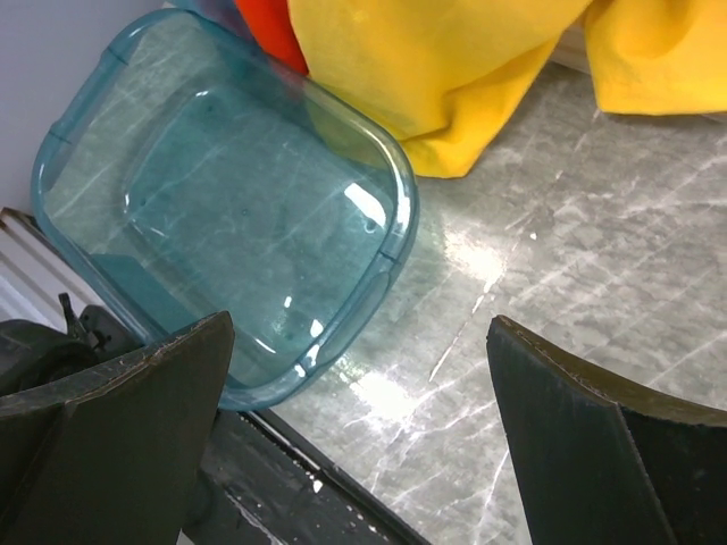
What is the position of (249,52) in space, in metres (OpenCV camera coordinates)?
(-0.104, -0.185, 0.377)

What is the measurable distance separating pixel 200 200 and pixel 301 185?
117 millimetres

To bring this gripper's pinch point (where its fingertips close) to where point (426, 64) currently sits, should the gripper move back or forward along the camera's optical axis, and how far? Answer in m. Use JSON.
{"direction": "forward", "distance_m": 0.164}

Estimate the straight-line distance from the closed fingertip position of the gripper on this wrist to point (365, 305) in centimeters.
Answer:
17.2

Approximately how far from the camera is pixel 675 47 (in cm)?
29.1

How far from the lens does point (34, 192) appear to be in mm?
429

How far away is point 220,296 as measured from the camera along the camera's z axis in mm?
443

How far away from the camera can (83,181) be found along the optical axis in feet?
1.713

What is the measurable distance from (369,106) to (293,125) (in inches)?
5.42

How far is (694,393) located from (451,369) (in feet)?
0.574

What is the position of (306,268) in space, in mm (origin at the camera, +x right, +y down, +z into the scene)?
(-62, -1, 422)

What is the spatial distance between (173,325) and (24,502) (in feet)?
1.140

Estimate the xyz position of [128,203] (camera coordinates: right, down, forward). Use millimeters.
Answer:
(-273, -74, 498)

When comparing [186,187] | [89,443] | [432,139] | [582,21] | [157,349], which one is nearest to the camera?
[89,443]

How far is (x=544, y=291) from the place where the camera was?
0.360m

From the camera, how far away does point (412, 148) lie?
1.310ft

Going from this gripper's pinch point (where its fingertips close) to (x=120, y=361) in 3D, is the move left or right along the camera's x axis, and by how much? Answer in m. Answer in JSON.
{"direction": "left", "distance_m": 0.052}

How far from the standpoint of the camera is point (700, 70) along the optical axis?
0.294 meters

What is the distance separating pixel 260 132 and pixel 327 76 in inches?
6.38

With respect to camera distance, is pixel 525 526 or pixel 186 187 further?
pixel 186 187

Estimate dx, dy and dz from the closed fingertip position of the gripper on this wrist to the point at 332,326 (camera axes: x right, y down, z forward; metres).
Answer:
(-0.023, 0.022, 0.168)

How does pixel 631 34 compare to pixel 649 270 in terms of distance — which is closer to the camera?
pixel 631 34

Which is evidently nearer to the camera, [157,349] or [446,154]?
[157,349]

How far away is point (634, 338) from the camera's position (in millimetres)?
336

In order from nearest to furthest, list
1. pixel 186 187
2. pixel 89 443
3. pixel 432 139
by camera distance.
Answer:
pixel 89 443, pixel 432 139, pixel 186 187

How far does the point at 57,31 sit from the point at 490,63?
483 mm

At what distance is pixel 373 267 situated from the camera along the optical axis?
1.038 feet
